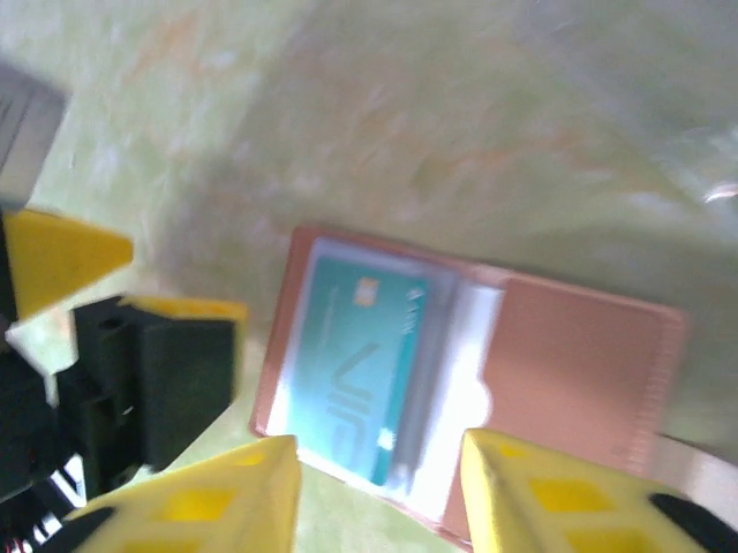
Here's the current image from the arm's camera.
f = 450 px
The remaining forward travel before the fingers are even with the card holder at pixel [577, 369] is six centimetres.
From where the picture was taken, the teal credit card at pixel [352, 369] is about nineteen centimetres away.
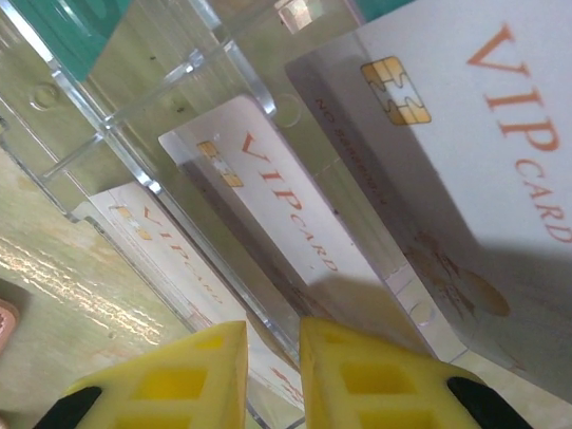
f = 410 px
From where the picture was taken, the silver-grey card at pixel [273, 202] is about eight centimetres away.
